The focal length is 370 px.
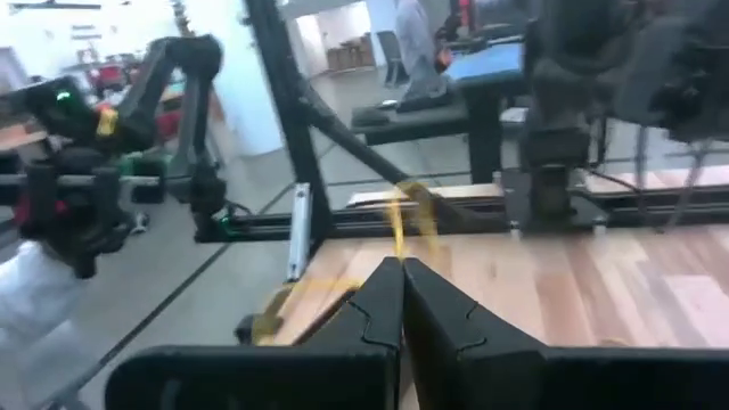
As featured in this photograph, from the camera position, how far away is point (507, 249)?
509 millimetres

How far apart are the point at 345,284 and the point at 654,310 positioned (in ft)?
1.147

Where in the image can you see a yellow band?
[396, 221]

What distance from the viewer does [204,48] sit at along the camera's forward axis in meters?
0.676

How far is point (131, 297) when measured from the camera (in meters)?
2.106

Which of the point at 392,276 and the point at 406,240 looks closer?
the point at 392,276

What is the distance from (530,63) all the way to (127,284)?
2.595m

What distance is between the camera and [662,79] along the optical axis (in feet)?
0.660

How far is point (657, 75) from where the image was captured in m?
0.202

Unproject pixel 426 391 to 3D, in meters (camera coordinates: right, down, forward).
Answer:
(0.013, 0.039, 0.078)

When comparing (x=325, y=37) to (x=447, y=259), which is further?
(x=325, y=37)

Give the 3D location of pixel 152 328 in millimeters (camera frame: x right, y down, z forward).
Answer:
(-1067, 600, 1816)

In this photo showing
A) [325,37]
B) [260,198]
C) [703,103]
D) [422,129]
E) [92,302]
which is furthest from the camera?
[325,37]

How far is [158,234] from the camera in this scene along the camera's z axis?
9.421ft

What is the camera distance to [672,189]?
1.734ft

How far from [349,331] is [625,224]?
0.566m

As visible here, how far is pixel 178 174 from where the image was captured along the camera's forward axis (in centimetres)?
65.1

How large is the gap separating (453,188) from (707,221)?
367 millimetres
